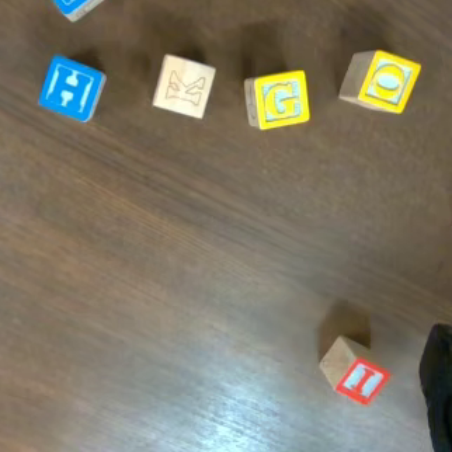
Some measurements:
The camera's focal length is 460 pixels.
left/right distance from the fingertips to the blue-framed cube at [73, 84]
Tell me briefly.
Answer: Roughly 5.5 centimetres to the left.
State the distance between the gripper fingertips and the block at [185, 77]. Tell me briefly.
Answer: Around 19.9 centimetres, I'd say.
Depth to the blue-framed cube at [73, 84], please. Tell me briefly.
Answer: About 26.3 centimetres.
